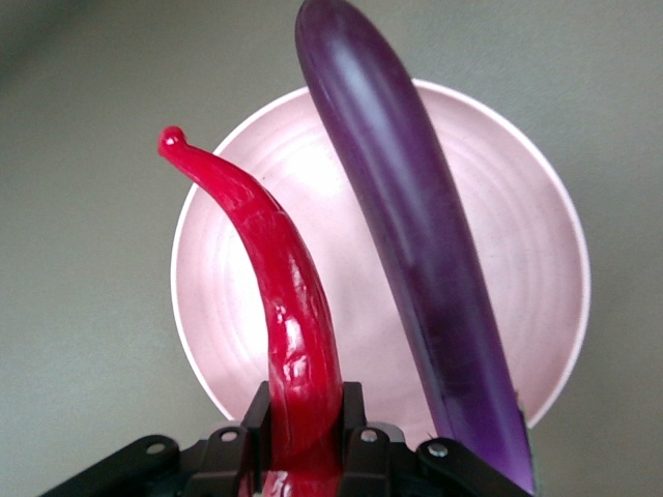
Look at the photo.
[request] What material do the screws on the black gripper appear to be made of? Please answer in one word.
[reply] Metal
[request] Using depth, how far is the eggplant @ (415, 237) from the chili @ (285, 312) in mm? Return JSON.
[reply] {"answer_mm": 54}
[request] Camera distance of the spot at (75, 468) in mm? Return JSON.
[reply] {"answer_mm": 266}
[request] What is the range offset of the pink plate @ (223, 299) behind the chili @ (285, 312) in mm? Return JSON.
[reply] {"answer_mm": 79}
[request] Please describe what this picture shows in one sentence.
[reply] A black gripper is positioned around a shiny red chili pepper, beside a long purple eggplant, with a round pink plate on a grey surface behind them.
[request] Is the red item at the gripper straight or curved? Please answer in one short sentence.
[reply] It is curved.
[request] Depth of the eggplant @ (415, 237) from the viewer in mm? Return JSON.
[reply] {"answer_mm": 145}
